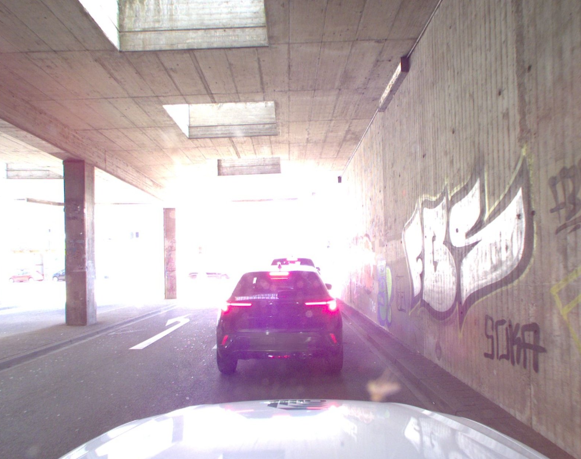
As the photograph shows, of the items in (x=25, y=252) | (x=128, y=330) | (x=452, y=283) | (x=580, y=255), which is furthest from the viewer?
(x=25, y=252)

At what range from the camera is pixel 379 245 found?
26.8 ft

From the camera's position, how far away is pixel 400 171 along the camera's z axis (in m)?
6.74

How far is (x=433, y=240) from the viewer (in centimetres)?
514

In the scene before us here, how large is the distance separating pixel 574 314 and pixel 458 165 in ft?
7.47

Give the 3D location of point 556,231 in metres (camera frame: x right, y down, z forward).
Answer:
(2.04, 0.02, 2.75)

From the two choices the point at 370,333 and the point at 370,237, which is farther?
the point at 370,237

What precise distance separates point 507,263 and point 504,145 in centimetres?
110

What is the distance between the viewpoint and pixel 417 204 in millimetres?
5672

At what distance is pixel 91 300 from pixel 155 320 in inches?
70.8

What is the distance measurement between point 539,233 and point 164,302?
13.7 meters

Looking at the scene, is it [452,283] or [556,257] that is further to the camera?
[452,283]

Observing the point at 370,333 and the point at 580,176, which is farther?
the point at 370,333

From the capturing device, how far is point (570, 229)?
8.49ft

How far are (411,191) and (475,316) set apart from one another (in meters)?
2.64

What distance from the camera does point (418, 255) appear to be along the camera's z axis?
5600mm

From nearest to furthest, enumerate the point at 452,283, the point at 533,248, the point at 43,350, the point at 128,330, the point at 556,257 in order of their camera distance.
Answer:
the point at 556,257 < the point at 533,248 < the point at 452,283 < the point at 43,350 < the point at 128,330

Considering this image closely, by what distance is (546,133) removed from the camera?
2.93m

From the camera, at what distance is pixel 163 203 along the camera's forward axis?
14985 mm

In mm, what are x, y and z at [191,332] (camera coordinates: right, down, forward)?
(-2265, 2343, 8011)

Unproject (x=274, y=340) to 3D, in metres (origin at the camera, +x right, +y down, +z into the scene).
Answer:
(-0.20, 1.38, 4.38)

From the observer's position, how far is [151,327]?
871cm

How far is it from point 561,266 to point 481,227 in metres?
1.16
